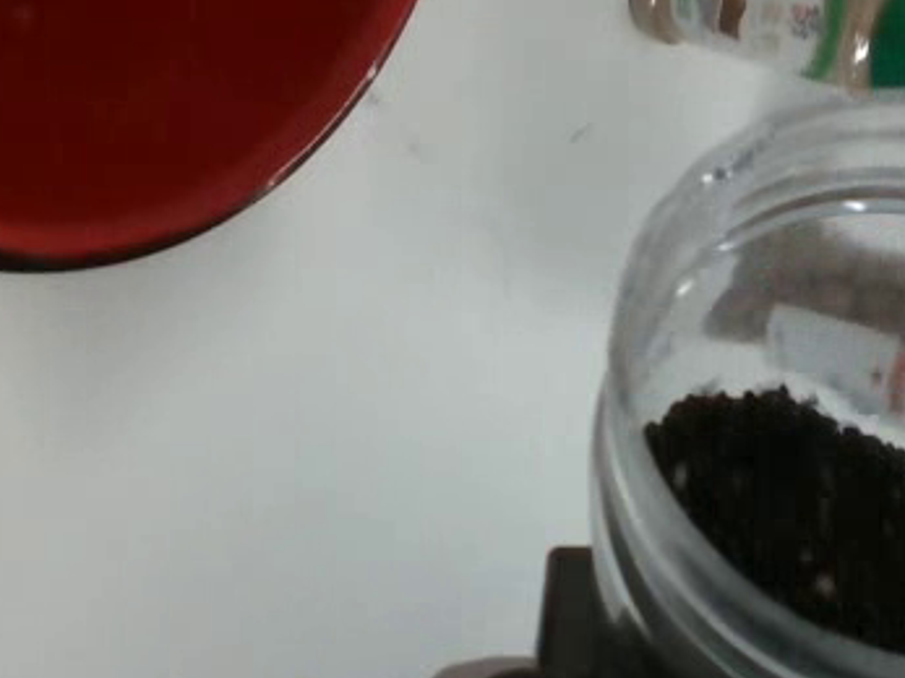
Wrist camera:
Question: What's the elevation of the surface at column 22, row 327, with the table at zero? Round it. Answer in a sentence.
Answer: It's 0 cm up.

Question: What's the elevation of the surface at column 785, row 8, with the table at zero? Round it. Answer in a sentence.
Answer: Its height is 5 cm.

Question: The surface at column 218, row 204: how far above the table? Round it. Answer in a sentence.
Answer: Its height is 6 cm.

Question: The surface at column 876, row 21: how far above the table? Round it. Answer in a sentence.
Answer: It's 8 cm up.

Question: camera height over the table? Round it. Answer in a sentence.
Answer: The camera is at 25 cm.

